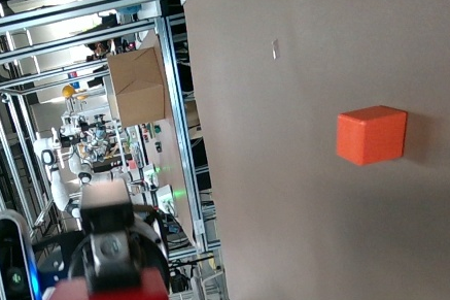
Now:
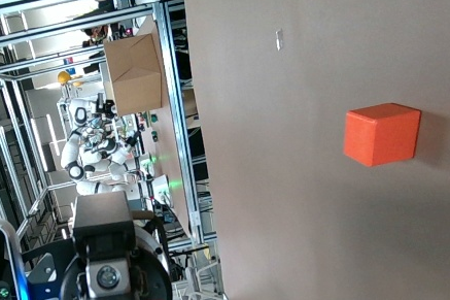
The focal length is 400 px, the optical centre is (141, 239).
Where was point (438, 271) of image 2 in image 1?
[428, 264]
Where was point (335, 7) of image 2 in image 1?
[325, 18]
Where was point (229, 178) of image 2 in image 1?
[231, 185]
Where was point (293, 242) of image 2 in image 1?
[294, 244]
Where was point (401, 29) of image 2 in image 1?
[385, 37]
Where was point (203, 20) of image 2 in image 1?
[203, 32]
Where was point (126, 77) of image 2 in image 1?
[129, 90]
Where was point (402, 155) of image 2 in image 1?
[391, 154]
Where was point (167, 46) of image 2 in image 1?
[169, 59]
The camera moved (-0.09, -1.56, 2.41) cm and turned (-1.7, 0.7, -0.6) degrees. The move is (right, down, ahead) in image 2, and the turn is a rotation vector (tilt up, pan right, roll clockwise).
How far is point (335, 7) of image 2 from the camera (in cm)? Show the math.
Same point in image 1: (325, 18)
Lens distortion: small
Corrected for the turn = (325, 18) rotated by (1.7, -0.7, 0.6) degrees = (325, 6)
Parallax in x = 325 - 335 = -10 px
Pixels from centre = 325 - 141 = 184 px
Depth = (focal length · move right - pixels from centre · move ahead) / parallax = (400 · (-0.09) - 184 · 2.41) / (-10) = (-36 - 443.44) / (-10) = -479.44 / (-10) = 47.9 cm
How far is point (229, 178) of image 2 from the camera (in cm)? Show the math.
Same point in image 1: (231, 185)
Lens distortion: small
Corrected for the turn = (231, 185) rotated by (1.7, -0.7, 0.6) degrees = (227, 174)
Parallax in y = 174 - 178 = -4 px, too small to triangulate
Depth ≈ 114.1 cm
